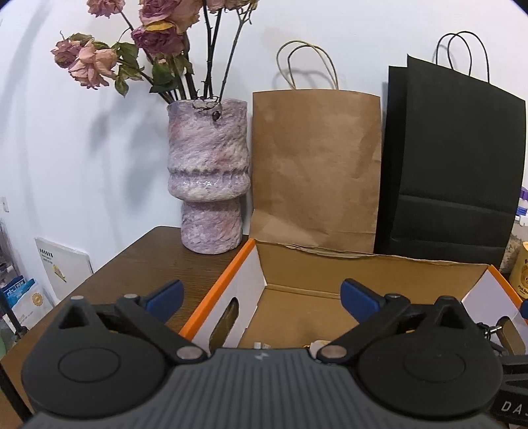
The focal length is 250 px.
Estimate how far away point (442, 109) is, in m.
0.25
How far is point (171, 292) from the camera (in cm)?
11.8
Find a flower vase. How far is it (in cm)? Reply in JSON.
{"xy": [208, 148], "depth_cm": 32.2}
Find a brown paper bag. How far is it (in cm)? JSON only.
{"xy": [317, 140], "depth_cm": 34.7}
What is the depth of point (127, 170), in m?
0.51
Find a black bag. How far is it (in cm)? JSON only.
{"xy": [453, 157], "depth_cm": 26.2}
